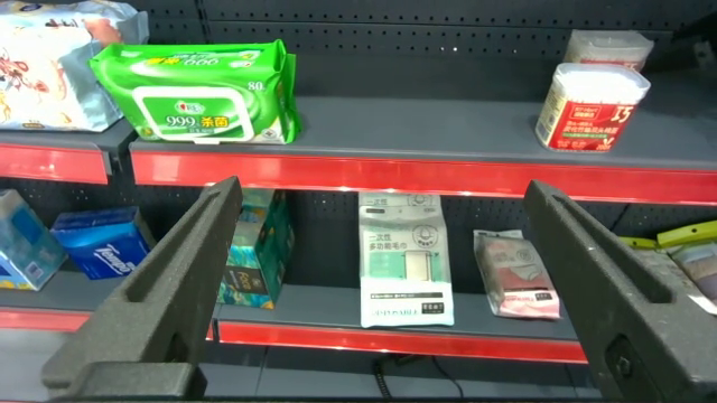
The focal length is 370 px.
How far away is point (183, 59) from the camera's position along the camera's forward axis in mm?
375

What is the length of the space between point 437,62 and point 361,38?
0.444 ft

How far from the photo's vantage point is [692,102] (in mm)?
508

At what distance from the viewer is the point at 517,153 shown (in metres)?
0.41

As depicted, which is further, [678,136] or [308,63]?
[308,63]

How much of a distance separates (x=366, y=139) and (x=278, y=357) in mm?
783

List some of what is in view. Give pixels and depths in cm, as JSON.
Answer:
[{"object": "green wipes pack", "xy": [202, 91], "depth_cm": 36.7}]

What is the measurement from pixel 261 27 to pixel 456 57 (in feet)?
1.11

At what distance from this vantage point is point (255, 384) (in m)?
0.96

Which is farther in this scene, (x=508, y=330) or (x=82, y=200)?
(x=82, y=200)

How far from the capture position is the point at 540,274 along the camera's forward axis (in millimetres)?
733

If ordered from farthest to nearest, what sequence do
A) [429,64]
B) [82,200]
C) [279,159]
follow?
[82,200]
[429,64]
[279,159]

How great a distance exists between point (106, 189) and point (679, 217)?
1.30 m

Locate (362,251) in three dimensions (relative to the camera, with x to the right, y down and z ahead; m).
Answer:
(0.011, 0.085, 0.711)

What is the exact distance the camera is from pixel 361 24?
0.61m

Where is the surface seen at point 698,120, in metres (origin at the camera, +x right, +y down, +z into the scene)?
(0.443, -0.113, 0.470)

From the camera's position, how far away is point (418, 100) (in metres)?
0.52

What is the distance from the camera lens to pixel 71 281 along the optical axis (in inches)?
33.47
